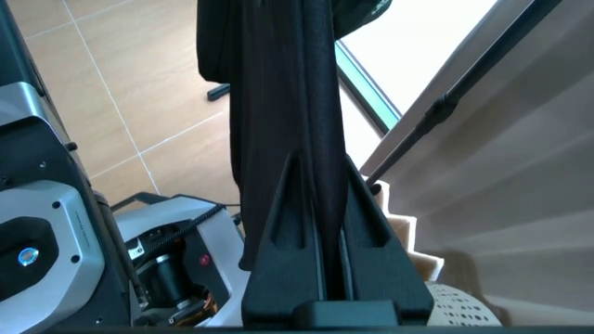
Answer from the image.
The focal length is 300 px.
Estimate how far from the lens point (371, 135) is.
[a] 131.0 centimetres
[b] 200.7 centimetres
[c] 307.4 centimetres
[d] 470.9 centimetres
a
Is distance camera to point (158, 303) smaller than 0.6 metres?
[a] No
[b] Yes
a
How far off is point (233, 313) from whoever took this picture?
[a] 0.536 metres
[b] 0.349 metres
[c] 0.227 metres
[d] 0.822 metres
d
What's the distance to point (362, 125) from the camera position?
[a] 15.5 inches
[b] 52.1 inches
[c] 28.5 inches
b
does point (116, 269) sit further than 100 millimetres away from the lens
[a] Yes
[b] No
a
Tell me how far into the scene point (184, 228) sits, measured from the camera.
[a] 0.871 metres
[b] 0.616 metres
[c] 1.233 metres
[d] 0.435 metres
a
